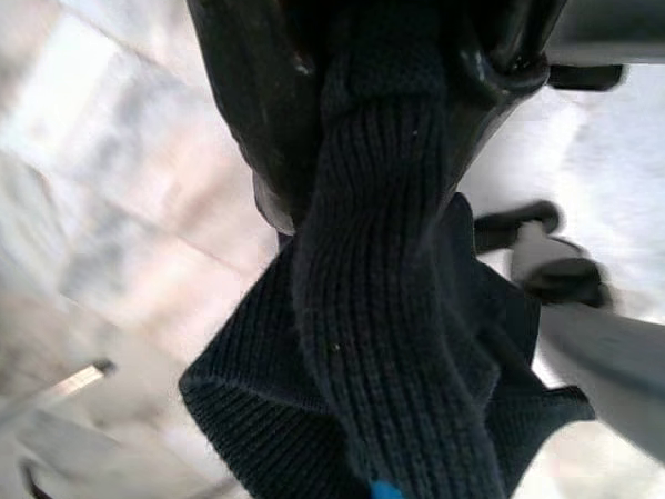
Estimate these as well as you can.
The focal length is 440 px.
> Of the two, the spot at pixel (68, 268) and the spot at pixel (167, 131), which one is farther back?
the spot at pixel (68, 268)
> Of the two, the spot at pixel (551, 342) and the spot at pixel (252, 468), which one is farther back?
the spot at pixel (551, 342)
> Of the two, the spot at pixel (182, 37) and the spot at pixel (40, 265), which one is farther back?
the spot at pixel (40, 265)
